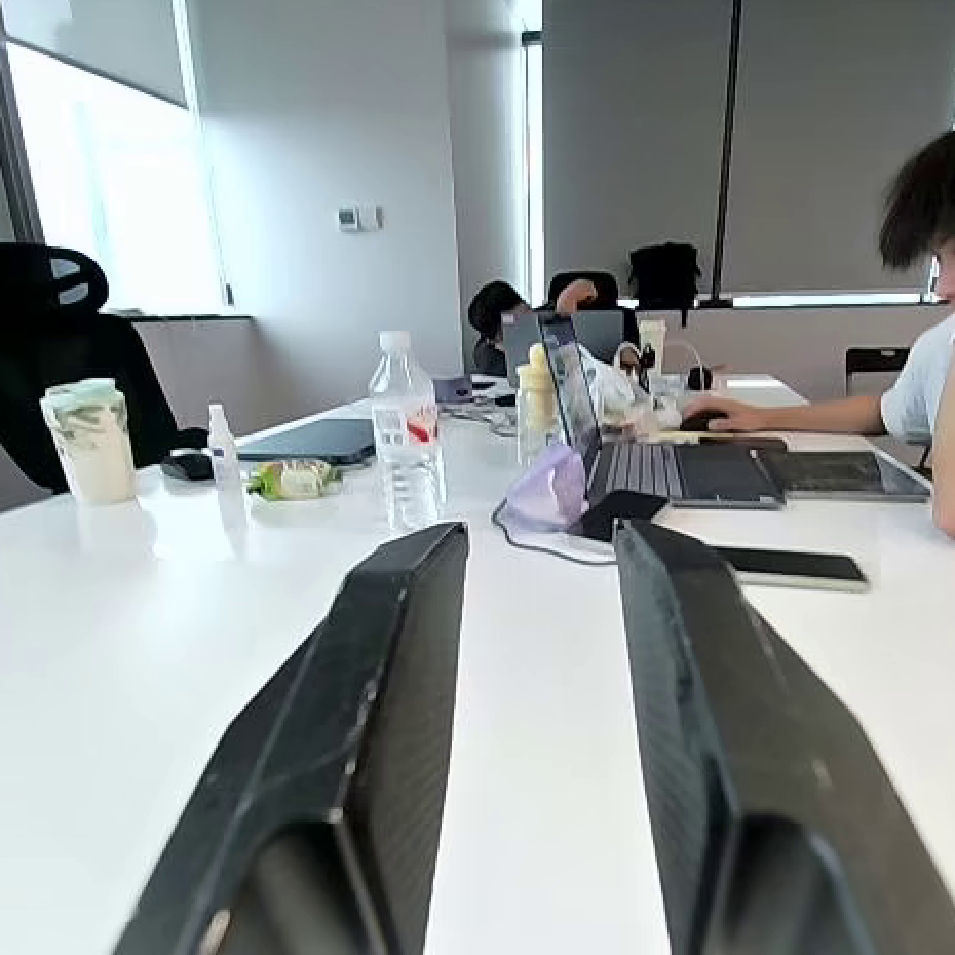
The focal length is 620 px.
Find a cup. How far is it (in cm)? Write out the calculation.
Location: (85, 411)
Endpoints: (78, 383), (105, 501)
Size in pixels = √((105 - 78)² + (501 - 383)²) = 121 px
Actual size ≈ 15.4 cm
Depth = focal length · actual size / size in pixels = 620 · 15.4 / 121 = 78.9 cm
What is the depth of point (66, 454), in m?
0.796
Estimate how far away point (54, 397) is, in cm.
77.8
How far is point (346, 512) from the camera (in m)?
0.786
